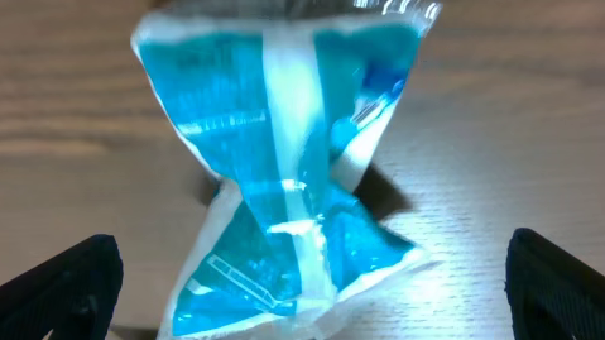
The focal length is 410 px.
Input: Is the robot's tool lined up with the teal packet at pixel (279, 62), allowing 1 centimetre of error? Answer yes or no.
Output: No.
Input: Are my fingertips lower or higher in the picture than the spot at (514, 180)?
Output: Lower.
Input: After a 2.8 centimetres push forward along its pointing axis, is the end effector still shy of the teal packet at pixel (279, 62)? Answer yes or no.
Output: Yes.
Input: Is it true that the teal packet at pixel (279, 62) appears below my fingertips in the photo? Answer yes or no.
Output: No.
